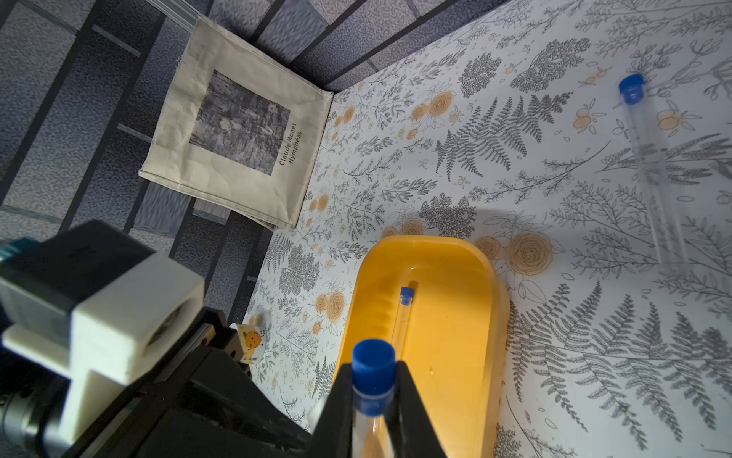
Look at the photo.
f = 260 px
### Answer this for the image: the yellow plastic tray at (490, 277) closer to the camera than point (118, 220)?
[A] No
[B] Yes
[B] Yes

